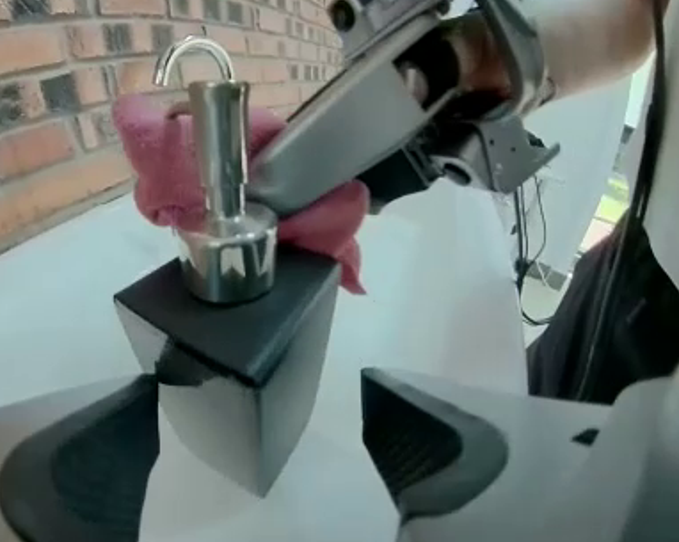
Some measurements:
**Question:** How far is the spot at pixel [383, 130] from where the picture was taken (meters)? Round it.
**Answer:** about 0.09 meters

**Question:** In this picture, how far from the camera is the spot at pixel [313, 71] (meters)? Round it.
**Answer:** about 0.74 meters

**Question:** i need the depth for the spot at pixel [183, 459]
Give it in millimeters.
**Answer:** about 142 millimeters

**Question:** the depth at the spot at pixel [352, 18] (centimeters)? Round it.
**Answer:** about 11 centimeters

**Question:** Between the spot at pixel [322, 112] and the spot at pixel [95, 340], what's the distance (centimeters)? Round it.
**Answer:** about 28 centimeters

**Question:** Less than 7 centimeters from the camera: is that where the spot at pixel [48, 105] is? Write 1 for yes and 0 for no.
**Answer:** 0

